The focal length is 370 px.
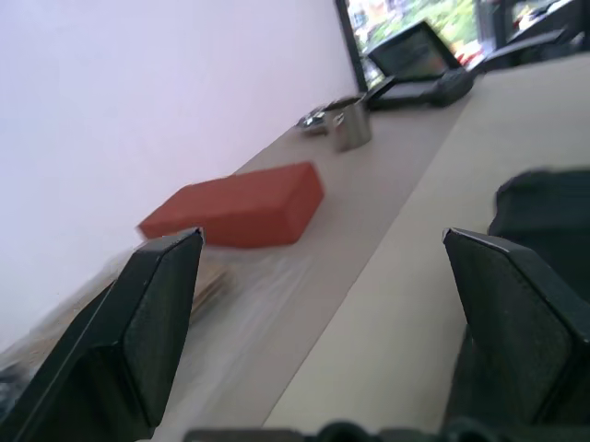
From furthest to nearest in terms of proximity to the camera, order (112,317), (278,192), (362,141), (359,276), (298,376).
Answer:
(362,141)
(278,192)
(359,276)
(298,376)
(112,317)

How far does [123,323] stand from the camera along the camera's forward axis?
60mm

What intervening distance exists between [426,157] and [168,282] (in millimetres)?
429

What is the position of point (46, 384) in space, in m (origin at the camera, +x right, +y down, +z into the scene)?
(-0.037, 0.024, 0.053)

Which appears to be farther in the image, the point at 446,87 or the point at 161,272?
the point at 446,87

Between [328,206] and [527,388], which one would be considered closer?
[527,388]

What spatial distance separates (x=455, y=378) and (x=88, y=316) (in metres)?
0.163

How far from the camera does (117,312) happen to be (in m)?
0.062

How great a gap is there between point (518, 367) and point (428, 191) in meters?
0.327

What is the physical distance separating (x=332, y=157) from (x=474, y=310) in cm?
48.5

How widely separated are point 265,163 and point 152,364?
60.1 centimetres

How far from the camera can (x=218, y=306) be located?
336 mm

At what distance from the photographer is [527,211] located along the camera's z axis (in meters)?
0.251

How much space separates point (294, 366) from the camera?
0.245 meters

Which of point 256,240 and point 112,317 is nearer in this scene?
point 112,317

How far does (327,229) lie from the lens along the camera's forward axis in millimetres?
392

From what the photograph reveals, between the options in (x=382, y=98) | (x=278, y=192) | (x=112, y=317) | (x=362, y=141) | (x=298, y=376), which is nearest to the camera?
(x=112, y=317)

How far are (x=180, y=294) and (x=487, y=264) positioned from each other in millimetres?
70

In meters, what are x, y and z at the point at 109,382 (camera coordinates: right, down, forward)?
(-0.031, 0.027, 0.060)

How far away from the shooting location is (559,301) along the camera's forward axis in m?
0.064

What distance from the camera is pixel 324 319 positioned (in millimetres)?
271

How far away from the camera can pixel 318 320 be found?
27.1cm

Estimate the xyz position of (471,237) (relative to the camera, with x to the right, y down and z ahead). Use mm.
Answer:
(44, 3, 90)
